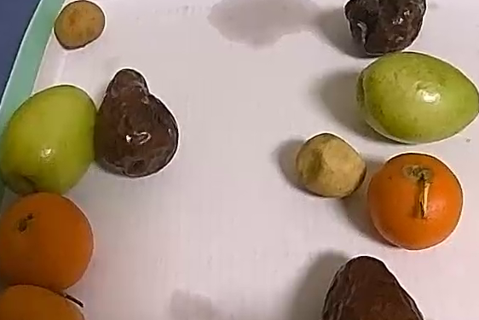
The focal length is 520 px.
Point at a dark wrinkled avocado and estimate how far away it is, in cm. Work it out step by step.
Location: (136, 125)
Opposite edges: (96, 116), (178, 134)
Span in the image = sqrt((178 - 96)^2 + (134 - 116)^2) = 84 px
Actual span ≈ 3.4 cm
Depth = focal length * actual span / span in the image = 520 * 3.4 / 84 = 21.0 cm
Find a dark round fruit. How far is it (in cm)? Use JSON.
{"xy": [383, 18], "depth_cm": 21.4}
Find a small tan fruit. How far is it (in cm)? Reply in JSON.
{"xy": [79, 25], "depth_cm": 25.0}
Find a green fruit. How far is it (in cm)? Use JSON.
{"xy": [47, 140], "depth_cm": 19.4}
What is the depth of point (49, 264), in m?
0.177
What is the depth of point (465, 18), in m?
0.248
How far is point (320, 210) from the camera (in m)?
0.203
